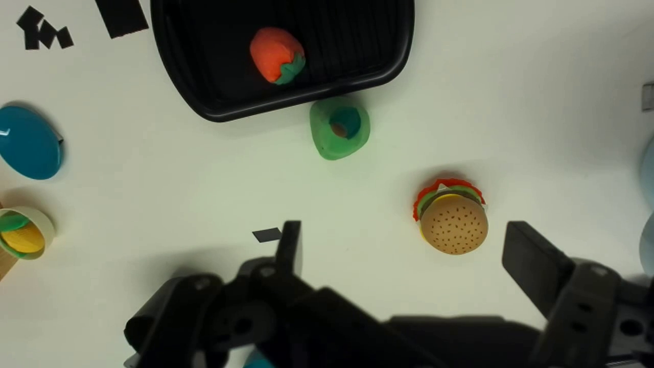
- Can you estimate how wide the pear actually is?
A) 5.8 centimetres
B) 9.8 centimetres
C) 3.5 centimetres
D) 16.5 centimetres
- A)
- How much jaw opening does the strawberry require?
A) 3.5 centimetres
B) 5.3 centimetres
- B)
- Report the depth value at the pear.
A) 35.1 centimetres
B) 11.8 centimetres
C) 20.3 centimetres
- A)
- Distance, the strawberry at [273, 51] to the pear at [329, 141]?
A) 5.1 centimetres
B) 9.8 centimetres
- B)
